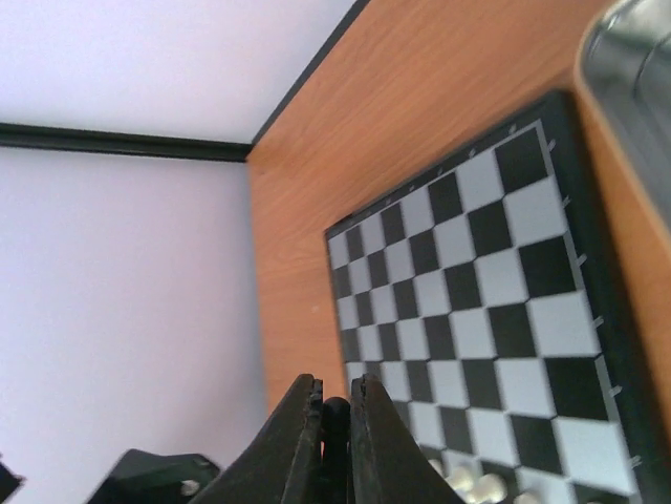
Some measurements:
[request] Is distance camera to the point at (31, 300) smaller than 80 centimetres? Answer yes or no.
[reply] Yes
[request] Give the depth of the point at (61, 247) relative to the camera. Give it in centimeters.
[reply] 63.7
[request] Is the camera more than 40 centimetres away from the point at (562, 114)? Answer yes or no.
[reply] No
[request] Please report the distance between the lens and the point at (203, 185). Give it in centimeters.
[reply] 76.0
